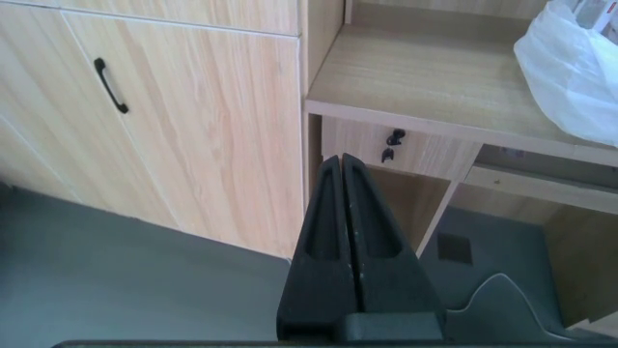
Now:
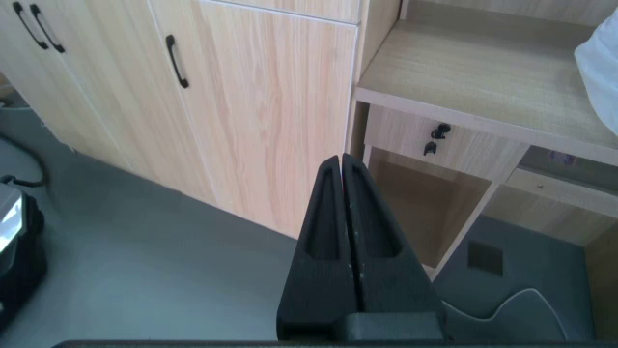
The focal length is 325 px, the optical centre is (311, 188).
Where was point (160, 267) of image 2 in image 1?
[123, 303]
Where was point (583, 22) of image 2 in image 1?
[519, 15]
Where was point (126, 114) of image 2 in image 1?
[63, 144]
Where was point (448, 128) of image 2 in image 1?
[403, 133]
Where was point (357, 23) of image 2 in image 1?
[298, 35]
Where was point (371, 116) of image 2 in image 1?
[325, 127]
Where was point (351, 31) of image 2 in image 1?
[293, 43]
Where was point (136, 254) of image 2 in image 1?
[94, 293]
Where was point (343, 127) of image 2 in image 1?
[298, 140]
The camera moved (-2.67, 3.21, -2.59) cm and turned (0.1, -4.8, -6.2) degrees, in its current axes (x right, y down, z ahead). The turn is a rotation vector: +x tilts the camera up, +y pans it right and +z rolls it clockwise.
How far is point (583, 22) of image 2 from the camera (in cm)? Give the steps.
Match in image 1: (519, 15)
Lens distortion: small
Corrected for the turn = (519, 15) rotated by (-0.1, 4.8, 6.2) degrees = (578, 31)
Disparity in y = 31 - 22 = 9 px, too small to triangulate
Depth by eye ≈ 71.0 cm
